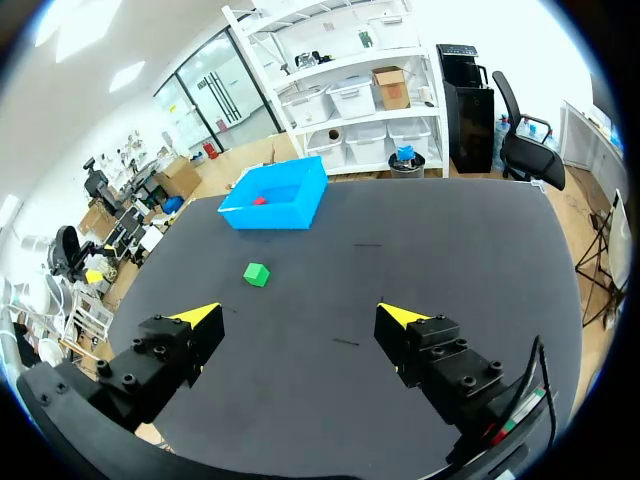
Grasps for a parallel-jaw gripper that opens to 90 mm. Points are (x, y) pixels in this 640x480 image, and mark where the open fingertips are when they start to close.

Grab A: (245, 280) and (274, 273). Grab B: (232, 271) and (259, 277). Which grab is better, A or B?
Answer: A

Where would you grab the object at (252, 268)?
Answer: [[252, 290], [266, 265]]

